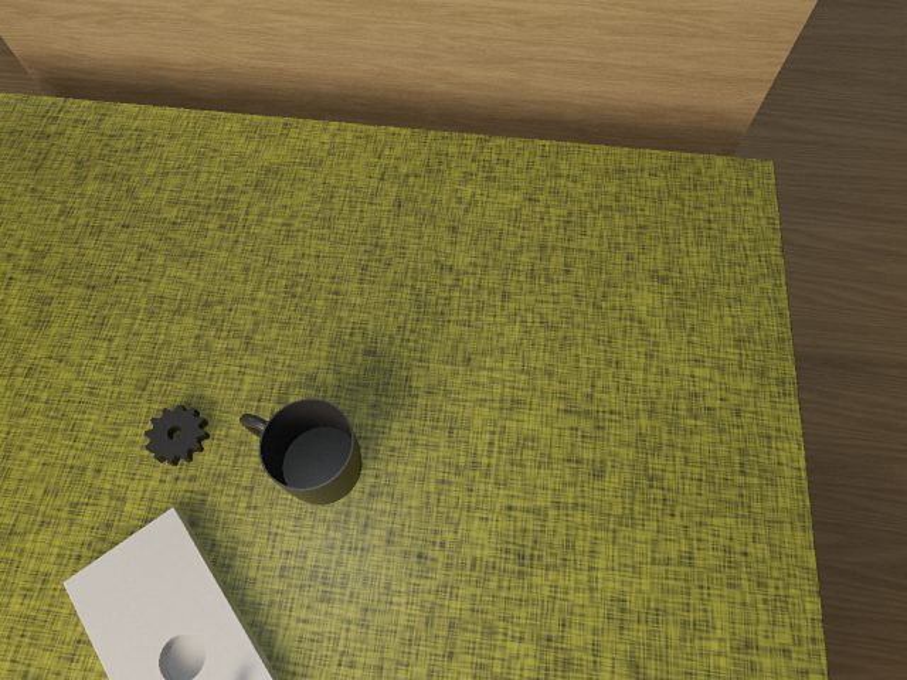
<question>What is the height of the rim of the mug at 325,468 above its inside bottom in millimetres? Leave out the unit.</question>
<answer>62</answer>
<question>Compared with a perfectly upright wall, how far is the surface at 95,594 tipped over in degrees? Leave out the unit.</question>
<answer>90</answer>
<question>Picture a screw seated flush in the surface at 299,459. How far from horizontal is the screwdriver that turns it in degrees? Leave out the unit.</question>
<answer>90</answer>
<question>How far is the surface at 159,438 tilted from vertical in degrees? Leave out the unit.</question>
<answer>89</answer>
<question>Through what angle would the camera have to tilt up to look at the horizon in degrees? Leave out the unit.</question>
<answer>64</answer>
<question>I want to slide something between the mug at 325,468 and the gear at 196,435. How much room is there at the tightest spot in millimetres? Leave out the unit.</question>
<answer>45</answer>
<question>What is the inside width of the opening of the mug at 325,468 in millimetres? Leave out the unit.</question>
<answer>72</answer>
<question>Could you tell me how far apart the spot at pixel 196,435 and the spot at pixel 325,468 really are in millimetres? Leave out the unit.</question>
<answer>120</answer>
